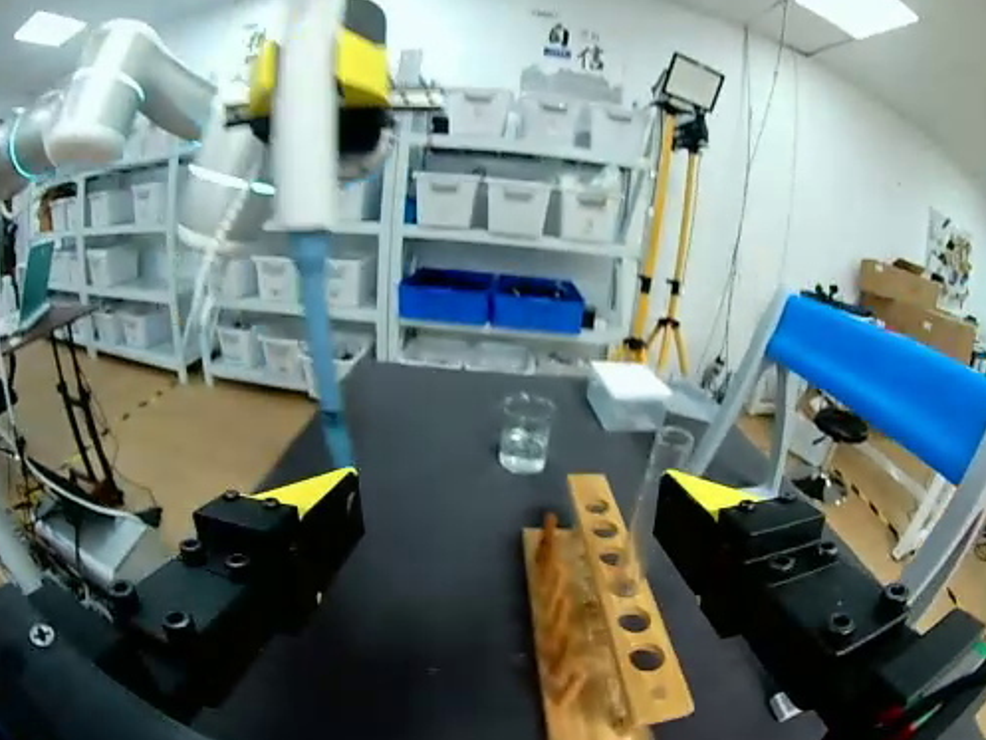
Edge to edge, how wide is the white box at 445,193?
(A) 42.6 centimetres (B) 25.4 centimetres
B
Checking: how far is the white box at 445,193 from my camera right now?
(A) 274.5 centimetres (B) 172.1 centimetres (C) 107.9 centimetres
B
